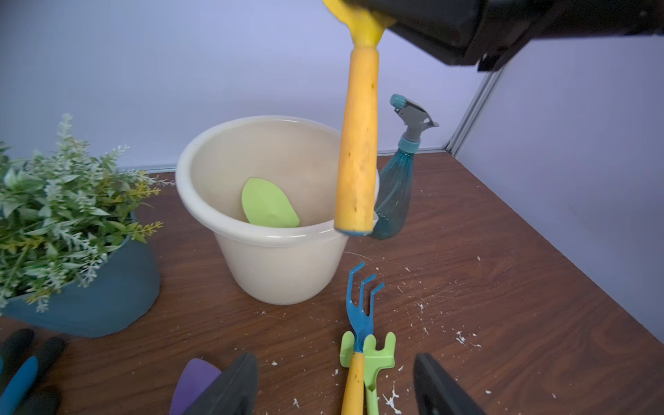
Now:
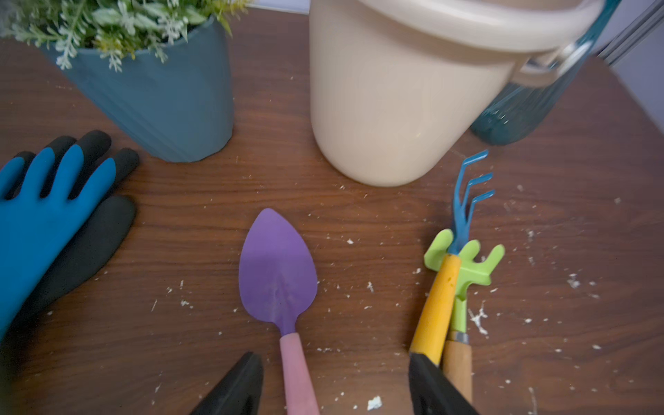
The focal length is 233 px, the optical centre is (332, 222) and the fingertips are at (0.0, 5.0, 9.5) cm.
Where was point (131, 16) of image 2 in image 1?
[58, 267]
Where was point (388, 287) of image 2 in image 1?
[312, 398]
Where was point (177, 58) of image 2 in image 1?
[100, 274]
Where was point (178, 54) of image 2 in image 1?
[103, 271]
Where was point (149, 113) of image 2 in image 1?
[73, 315]
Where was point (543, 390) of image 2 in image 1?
out of view
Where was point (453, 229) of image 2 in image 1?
[352, 330]
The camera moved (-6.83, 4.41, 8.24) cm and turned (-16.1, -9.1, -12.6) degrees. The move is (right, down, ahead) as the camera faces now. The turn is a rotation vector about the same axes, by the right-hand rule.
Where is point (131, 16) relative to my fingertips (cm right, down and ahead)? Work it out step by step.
Match in image 1: (58, 267)
Lens distortion: small, but non-square pixels can throw off triangulation
Depth by eye ~ 14.3 cm
Right of the camera ~ -12.3 cm
Down from the camera ~ -11.9 cm
From the fingertips = (right, down, depth) - fingertips = (-12.3, -11.9, 14.3) - (0.0, 5.0, 9.5) = (-12.3, -16.9, 4.8) cm
Between the fingers? no
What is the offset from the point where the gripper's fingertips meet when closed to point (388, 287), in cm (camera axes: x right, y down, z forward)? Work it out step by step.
Match in image 1: (312, 398)
Lens distortion: small
With the camera's turn undone = (312, 398) rotated by (16.1, 9.1, 12.6) degrees = (324, 307)
Parallax in x = 324 - 388 = -64 px
Pixels from centre = 324 - 332 = -8 px
Depth = (focal length * move right - pixels from centre * move ahead) / parallax = (233 * (-6.83) - (-8) * 8.24) / (-64) = (-1591.39 - (-65.92)) / (-64) = -1525.47 / (-64) = 23.8 cm
Right of the camera ~ 5.8 cm
Down from the camera ~ 6.2 cm
From the fingertips = (right, down, depth) - fingertips = (5.8, 6.2, 23.8) - (0.0, 5.0, 9.5) = (5.8, 1.2, 14.3) cm
Between the fingers? no
